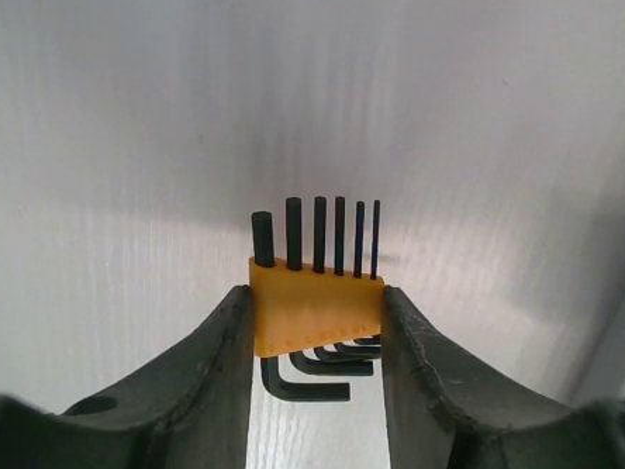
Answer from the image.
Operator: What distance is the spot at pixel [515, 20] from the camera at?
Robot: 14.2 cm.
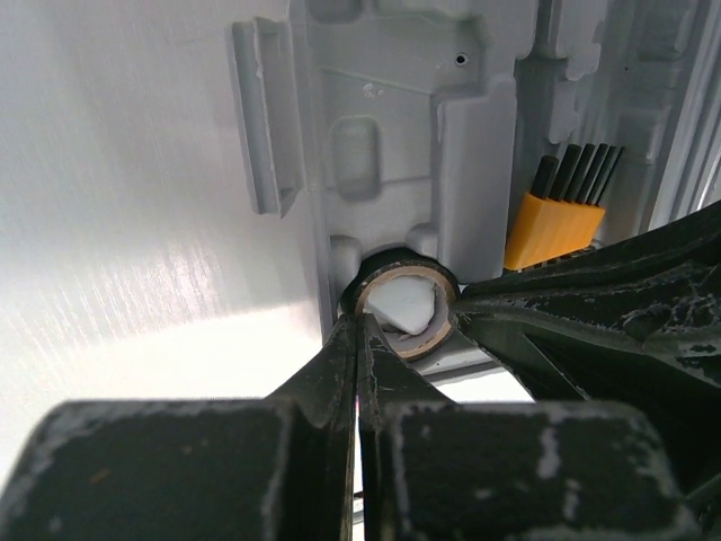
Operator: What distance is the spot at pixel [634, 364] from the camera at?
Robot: 9.8 cm.
